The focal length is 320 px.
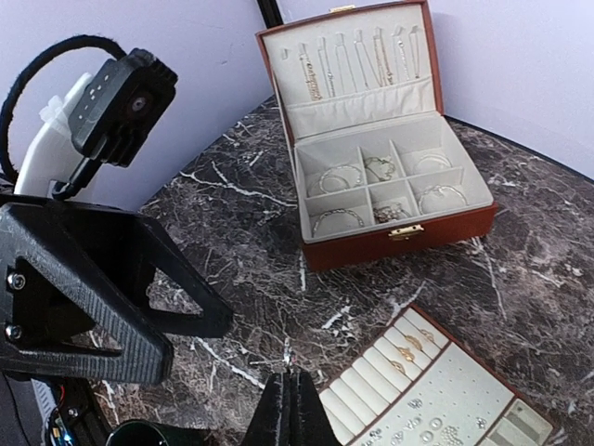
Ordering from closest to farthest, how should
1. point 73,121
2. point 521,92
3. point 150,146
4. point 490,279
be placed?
point 73,121
point 490,279
point 521,92
point 150,146

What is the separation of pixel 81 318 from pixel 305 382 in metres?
0.123

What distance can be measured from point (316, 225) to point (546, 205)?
33.0 cm

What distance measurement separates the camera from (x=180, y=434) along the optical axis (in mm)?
257

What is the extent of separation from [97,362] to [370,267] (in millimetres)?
328

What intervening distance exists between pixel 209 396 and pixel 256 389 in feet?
0.196

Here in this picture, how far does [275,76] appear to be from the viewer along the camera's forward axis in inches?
15.78

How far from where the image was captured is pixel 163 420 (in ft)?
1.037

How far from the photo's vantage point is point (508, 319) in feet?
0.923

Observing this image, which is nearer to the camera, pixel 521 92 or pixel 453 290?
pixel 453 290

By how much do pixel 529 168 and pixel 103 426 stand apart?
0.715 metres

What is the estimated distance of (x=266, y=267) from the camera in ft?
1.349

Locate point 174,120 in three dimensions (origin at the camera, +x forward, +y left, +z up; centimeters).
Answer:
(59.1, 22.8, 20.8)

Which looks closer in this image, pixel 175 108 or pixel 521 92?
pixel 521 92

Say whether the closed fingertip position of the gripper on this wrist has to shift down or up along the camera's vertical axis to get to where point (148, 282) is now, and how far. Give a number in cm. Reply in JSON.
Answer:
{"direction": "up", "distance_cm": 1.8}

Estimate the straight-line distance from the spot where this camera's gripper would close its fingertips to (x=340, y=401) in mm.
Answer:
218

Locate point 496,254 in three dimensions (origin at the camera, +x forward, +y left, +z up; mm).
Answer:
(329, -252, -37)

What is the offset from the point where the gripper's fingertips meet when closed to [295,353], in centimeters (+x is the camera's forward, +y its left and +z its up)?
(23.9, -0.8, -9.2)

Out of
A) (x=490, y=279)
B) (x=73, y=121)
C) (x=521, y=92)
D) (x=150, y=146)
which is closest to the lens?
(x=73, y=121)

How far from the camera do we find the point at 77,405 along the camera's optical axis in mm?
338

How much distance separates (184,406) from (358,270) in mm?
268

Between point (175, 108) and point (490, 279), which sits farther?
point (175, 108)

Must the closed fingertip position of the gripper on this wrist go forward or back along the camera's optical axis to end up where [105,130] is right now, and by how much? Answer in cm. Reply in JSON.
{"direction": "forward", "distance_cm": 2.8}

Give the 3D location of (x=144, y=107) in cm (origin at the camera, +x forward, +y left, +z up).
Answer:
(13.3, 6.8, 5.5)

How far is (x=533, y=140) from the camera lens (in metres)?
0.406

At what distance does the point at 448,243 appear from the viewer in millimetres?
357

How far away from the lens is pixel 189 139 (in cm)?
63.5
